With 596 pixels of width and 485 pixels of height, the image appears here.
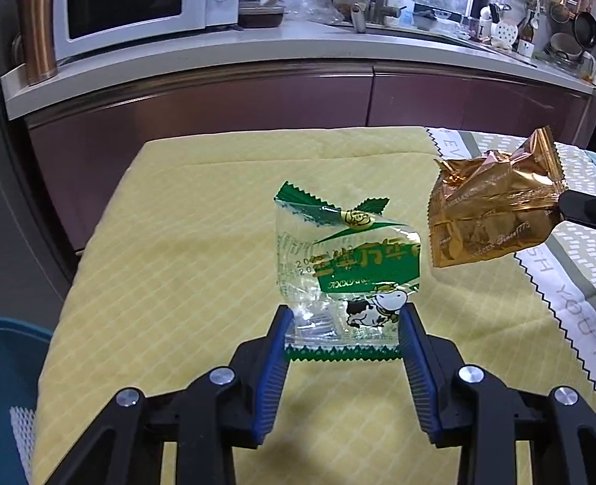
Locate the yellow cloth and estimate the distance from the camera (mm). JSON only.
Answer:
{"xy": [182, 232], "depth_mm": 246}

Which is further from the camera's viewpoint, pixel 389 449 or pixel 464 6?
pixel 464 6

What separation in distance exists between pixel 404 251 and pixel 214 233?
16.6 cm

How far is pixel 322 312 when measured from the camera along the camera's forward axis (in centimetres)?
12.3

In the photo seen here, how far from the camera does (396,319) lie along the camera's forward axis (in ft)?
0.383

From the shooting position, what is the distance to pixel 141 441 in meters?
0.060

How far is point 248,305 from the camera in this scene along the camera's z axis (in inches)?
7.92

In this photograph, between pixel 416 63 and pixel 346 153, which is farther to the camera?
pixel 416 63

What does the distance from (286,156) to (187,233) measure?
0.142m

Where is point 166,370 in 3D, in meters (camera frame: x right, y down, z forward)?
(-0.076, 0.071, 0.164)

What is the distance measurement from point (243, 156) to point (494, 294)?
0.882ft

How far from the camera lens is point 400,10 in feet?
3.159

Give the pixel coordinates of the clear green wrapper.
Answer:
[347,269]

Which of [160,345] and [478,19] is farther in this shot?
[478,19]

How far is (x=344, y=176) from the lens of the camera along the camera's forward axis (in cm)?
31.3

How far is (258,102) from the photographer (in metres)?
0.583

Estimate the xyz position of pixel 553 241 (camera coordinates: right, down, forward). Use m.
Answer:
(0.251, 0.002, 0.253)

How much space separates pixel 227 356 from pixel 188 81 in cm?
50.4

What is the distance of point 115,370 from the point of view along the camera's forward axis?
0.160 m
